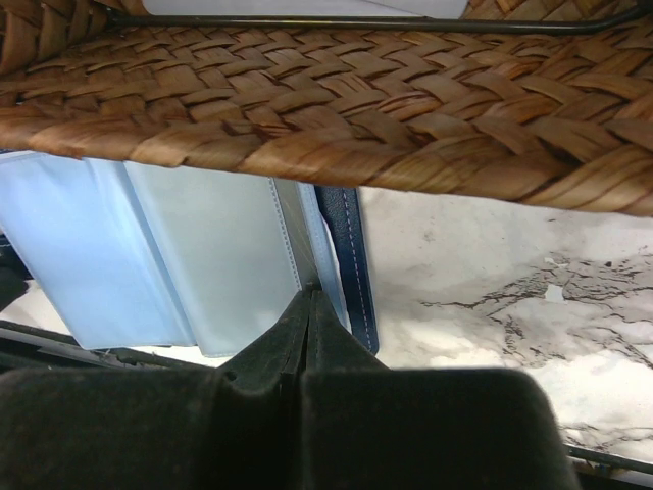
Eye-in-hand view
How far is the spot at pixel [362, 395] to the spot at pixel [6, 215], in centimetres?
Approx. 18.6 cm
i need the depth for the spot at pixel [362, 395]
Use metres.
Approx. 0.032 m
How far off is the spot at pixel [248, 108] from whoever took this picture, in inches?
Approx. 2.7 in
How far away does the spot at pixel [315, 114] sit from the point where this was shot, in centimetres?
Approx. 6.3 cm
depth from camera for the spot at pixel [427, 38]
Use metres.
Approx. 0.100 m
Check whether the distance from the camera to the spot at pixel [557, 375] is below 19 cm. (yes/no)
Yes
